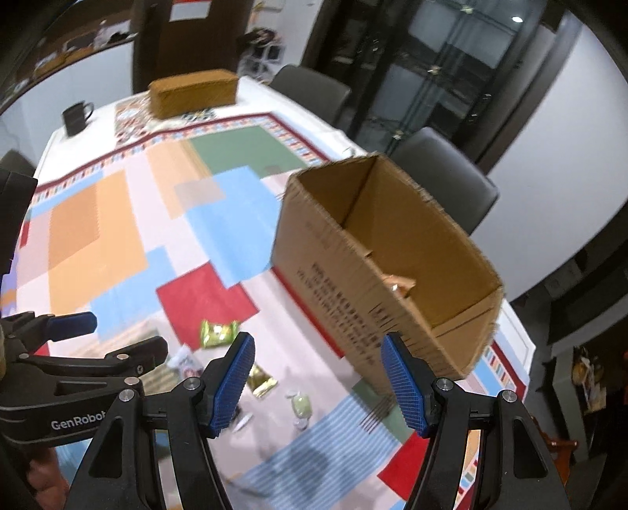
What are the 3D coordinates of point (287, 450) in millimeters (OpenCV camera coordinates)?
(-33, 195, 207)

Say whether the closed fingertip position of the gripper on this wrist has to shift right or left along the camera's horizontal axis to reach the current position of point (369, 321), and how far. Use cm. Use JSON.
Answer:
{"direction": "right", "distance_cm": 4.5}

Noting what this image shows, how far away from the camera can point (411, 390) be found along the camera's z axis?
0.260ft

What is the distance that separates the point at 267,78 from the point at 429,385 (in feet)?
7.029

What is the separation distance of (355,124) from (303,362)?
165.6 cm

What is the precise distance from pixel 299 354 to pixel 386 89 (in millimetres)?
1599

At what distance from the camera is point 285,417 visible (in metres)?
0.228

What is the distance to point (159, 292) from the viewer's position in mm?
257

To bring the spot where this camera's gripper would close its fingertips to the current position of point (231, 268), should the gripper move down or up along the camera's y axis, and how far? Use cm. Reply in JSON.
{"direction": "up", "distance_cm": 3.8}

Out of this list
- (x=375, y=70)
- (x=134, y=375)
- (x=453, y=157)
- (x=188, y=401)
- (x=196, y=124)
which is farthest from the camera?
(x=375, y=70)

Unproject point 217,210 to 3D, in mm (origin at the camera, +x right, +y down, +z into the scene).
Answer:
(-158, -94, 350)

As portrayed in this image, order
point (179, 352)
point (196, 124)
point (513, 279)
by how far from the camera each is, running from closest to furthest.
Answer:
1. point (179, 352)
2. point (196, 124)
3. point (513, 279)

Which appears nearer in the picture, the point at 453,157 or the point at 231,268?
the point at 231,268

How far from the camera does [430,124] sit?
109.9 centimetres

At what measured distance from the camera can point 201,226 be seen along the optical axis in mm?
326

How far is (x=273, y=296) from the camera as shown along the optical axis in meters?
0.303

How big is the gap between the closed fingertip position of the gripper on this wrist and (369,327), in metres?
0.096

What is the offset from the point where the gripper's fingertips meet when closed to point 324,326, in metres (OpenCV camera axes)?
(0.007, 0.031, 0.155)

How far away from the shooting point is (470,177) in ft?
2.059

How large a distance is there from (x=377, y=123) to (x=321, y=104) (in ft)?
2.852

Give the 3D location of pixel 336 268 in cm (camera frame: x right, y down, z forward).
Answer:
(1.6, -0.1, 21.2)

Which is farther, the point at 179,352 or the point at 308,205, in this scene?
the point at 179,352

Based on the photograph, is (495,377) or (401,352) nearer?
(401,352)

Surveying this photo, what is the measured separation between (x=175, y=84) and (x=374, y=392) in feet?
2.670

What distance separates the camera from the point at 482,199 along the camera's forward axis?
2.016ft

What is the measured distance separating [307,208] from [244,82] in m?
0.953

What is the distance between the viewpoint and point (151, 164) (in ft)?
1.199
